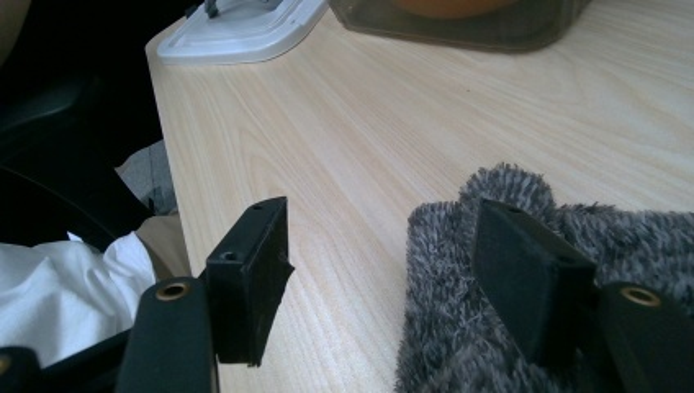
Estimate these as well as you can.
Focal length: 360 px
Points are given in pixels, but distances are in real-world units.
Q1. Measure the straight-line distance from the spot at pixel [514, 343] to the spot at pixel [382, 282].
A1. 3.4 inches

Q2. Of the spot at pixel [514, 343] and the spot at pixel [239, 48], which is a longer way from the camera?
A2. The spot at pixel [239, 48]

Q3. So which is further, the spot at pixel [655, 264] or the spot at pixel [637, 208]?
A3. The spot at pixel [637, 208]

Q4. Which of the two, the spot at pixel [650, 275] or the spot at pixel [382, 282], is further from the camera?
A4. The spot at pixel [382, 282]

